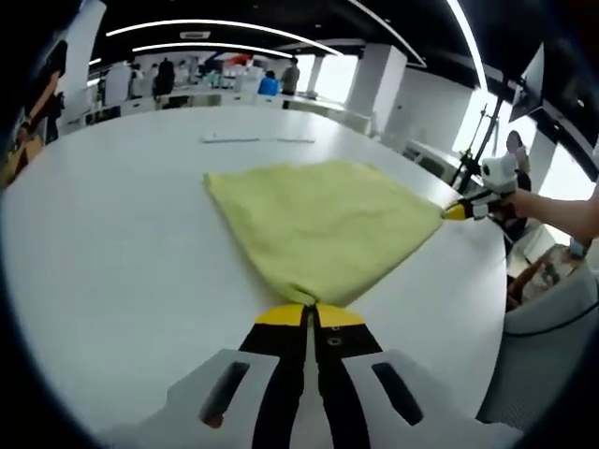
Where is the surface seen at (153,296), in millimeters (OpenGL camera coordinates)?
(-110, -54, -101)

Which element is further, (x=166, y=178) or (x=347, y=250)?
(x=166, y=178)

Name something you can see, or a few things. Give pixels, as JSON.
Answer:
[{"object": "white desk", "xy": [112, 262]}]

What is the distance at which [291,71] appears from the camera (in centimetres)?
363.2

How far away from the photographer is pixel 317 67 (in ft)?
15.872

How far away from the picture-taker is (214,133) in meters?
0.397

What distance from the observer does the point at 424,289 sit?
16.8cm

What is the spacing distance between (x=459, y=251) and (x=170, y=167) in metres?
0.464

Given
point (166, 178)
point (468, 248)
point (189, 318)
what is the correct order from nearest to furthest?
point (189, 318) < point (166, 178) < point (468, 248)

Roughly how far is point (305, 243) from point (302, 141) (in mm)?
386

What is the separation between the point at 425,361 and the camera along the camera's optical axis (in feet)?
0.345

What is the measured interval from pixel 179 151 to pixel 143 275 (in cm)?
26.8

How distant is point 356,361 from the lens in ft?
0.188

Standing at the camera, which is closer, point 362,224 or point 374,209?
point 362,224

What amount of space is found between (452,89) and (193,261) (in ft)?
17.370

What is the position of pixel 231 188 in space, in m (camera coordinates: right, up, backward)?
(-0.091, 0.038, -0.222)

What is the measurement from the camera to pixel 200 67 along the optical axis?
3609 millimetres

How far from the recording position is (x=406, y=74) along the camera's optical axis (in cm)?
354.7
